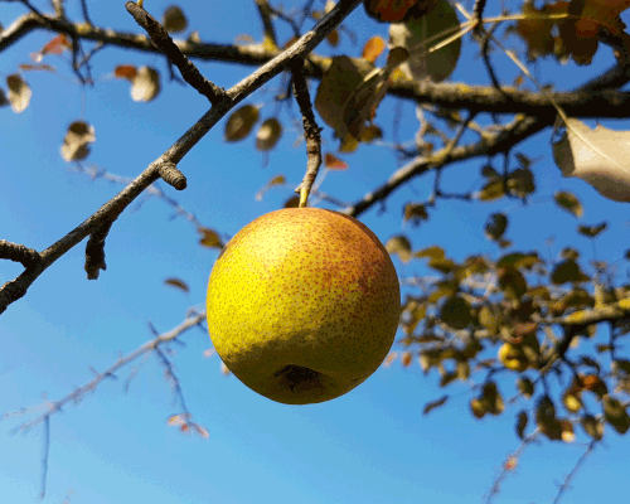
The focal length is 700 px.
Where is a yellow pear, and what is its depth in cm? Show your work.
Pixel: (303, 304)
Edges: (265, 395), (343, 216)
Apparent span = √((343 − 265)² + (395 − 216)²) = 195 px
Physical span ≈ 6.8 cm
Distance from the camera = focal length × physical span ÷ apparent span = 700 × 6.8 ÷ 195 = 24.4 cm
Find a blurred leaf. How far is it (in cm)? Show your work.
Pixel: (77, 141)
Edges: (68, 161), (86, 122)
Apparent span = √((86 − 68)² + (161 − 122)²) = 43 px
Physical span ≈ 3.0 cm
Distance from the camera = focal length × physical span ÷ apparent span = 700 × 3.0 ÷ 43 = 48.8 cm
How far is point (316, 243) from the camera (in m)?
0.25
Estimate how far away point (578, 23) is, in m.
0.32
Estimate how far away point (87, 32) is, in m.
0.48
